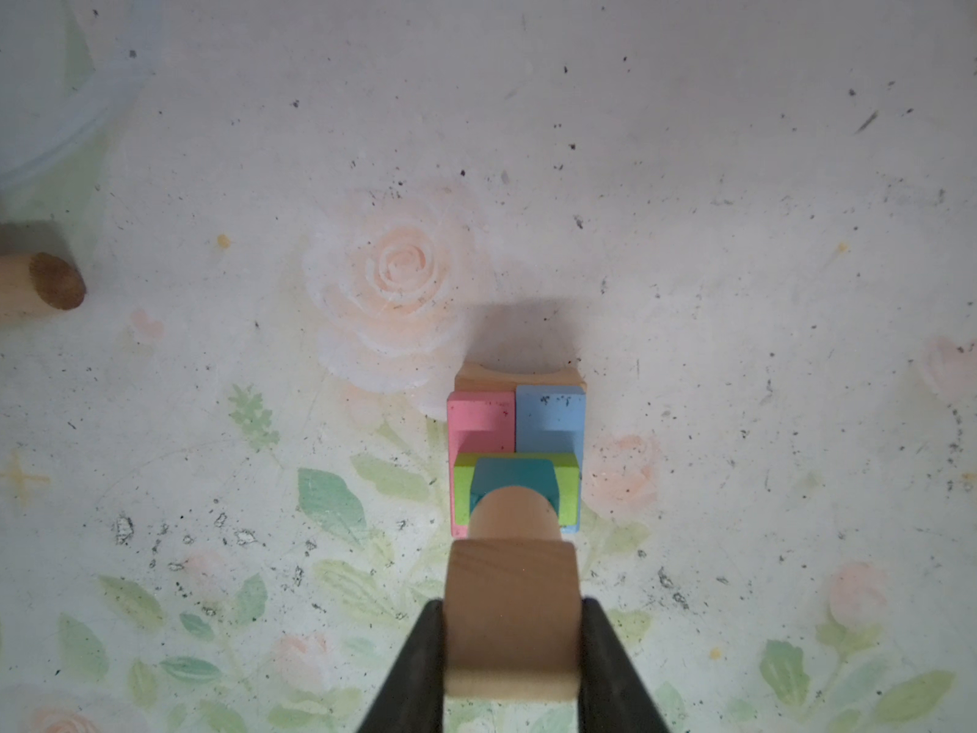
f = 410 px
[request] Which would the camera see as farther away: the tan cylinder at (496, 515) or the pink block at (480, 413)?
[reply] The pink block is the more distant one.
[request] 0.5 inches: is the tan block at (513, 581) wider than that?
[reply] Yes
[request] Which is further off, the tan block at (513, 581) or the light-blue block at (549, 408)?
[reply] My answer is the light-blue block.
